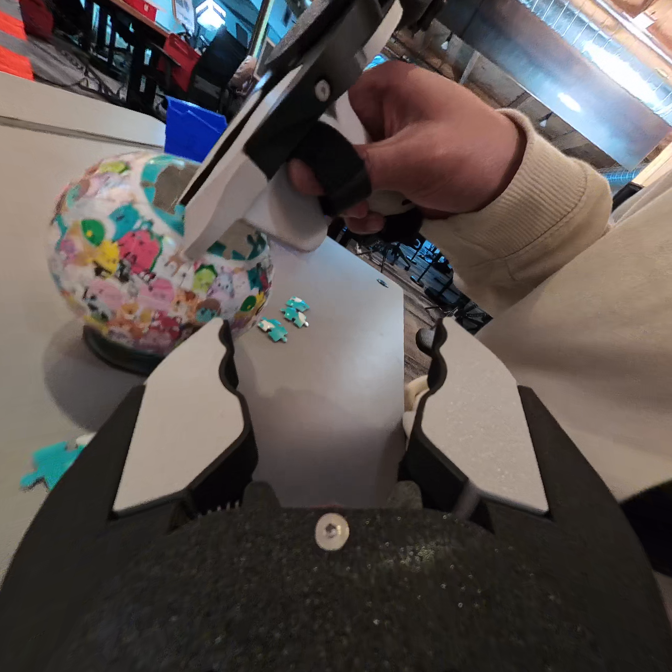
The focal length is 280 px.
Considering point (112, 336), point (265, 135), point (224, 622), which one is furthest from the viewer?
point (112, 336)

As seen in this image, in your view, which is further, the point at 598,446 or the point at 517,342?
the point at 517,342

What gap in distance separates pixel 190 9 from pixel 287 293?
14.369 feet

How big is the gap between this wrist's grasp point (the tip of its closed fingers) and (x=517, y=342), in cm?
16.5

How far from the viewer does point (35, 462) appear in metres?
0.136

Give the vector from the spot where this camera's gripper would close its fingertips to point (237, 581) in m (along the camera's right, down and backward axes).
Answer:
(-0.014, 0.047, 0.100)

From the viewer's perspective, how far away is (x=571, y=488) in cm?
5.9

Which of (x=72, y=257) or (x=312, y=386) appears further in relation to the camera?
(x=312, y=386)

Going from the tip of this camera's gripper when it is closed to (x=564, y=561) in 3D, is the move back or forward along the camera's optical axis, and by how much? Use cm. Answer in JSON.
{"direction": "back", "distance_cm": 9.4}

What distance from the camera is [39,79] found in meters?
2.220

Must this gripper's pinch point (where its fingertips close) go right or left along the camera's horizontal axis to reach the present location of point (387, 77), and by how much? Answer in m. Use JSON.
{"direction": "right", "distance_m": 0.027}

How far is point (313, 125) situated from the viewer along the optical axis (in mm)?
119

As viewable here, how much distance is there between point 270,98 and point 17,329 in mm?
205

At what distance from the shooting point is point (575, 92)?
3.086 m

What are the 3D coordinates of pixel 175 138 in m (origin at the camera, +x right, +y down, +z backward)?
(-0.261, -0.323, -0.460)

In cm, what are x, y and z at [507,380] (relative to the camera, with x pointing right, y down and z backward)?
(5.3, 1.4, -8.7)

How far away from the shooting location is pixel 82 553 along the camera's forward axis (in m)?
0.050

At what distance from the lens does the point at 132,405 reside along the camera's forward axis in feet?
0.257

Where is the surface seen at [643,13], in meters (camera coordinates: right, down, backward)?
(2.719, -2.849, -2.491)

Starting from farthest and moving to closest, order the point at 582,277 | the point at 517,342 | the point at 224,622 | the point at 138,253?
1. the point at 517,342
2. the point at 582,277
3. the point at 138,253
4. the point at 224,622

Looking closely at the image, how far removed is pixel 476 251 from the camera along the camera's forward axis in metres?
0.195

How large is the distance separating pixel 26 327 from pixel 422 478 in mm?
248

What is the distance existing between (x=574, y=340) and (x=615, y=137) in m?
4.829

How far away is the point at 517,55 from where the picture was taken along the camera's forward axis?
10.045ft

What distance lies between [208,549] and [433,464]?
0.050 m

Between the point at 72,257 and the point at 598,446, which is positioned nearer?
the point at 72,257

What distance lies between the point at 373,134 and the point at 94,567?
0.203m
